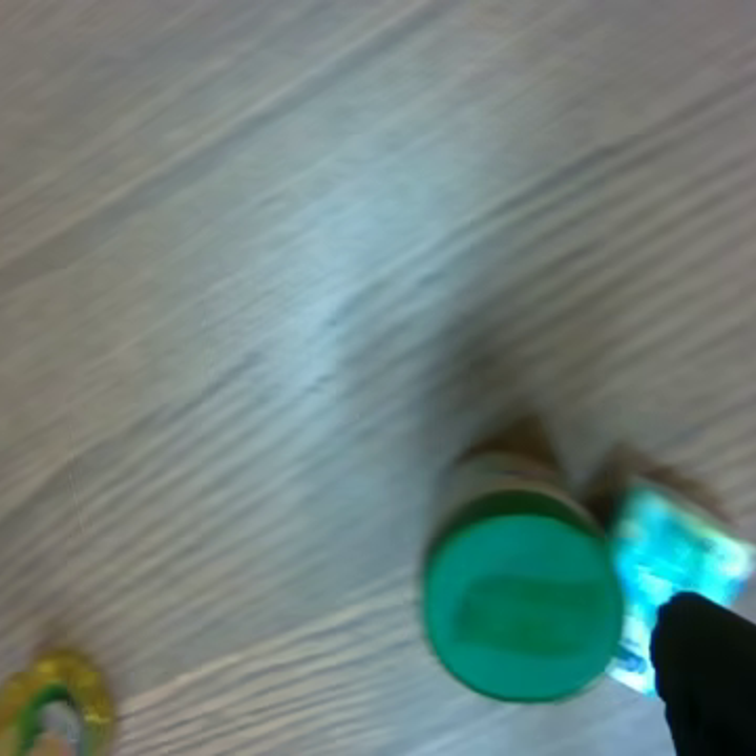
Q: Which way should the green-lidded jar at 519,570 be pushed to move it toward the nearest side edge of the photo, left or right?
A: right
Q: Drawing a vertical line through the small teal packet at 679,553, how many of the green-lidded jar and the small teal packet at 679,553 lie strictly to its left in the picture: one or none?
A: one
Q: If you edit the photo so the small yellow bottle at 45,717 and the small teal packet at 679,553 trade places, would the small yellow bottle at 45,717 then be on the left or right of the small teal packet at 679,553?
A: right
Q: If two balls were rolled at equal speed straight from the camera, one to the small yellow bottle at 45,717 and one to the green-lidded jar, which object would be hit first, the small yellow bottle at 45,717 or the green-lidded jar?
A: the green-lidded jar
